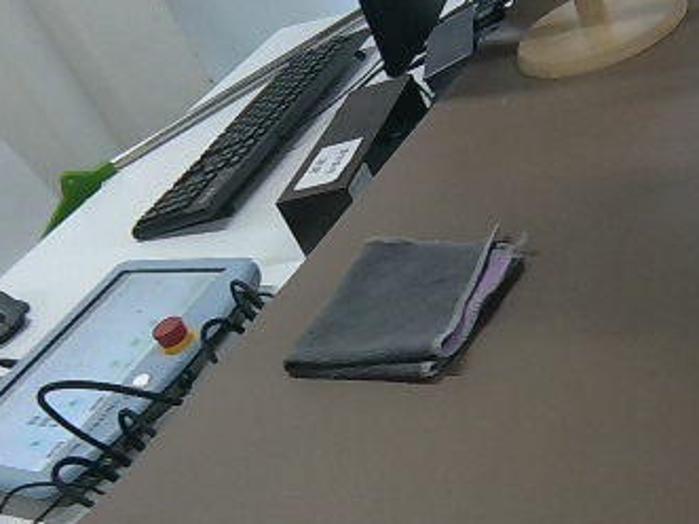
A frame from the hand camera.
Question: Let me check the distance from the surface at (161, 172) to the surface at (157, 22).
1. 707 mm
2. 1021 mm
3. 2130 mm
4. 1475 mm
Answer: 2.

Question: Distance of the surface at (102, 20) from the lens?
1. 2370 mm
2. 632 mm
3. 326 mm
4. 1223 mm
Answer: 1.

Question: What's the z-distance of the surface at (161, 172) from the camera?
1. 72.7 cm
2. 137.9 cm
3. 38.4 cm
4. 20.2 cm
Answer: 2.

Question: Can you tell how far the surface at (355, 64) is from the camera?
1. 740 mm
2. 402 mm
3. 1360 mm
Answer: 3.

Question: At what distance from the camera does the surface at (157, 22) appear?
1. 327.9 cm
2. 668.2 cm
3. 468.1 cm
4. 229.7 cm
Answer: 4.

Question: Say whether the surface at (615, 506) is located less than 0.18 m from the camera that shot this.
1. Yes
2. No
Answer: 2.

